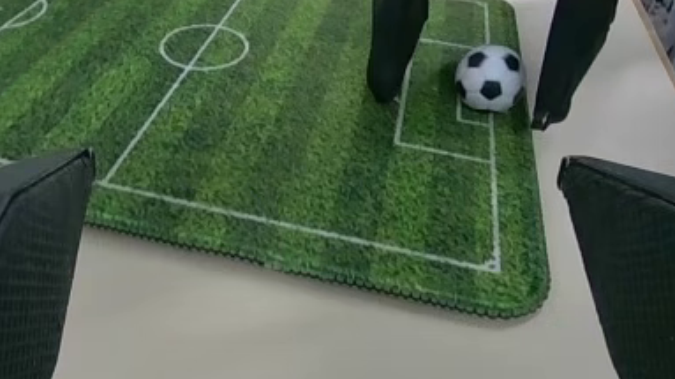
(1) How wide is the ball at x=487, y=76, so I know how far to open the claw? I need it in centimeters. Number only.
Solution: 2.3
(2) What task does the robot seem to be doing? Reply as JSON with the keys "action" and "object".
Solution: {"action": "picking up or placing", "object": "toy soccer ball"}
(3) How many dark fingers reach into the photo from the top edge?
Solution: Two dark fingers reach in from the top edge.
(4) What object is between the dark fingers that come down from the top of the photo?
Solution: A white toy soccer ball with black patches is between them.
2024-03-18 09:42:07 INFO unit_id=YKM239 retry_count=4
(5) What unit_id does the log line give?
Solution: YKM239
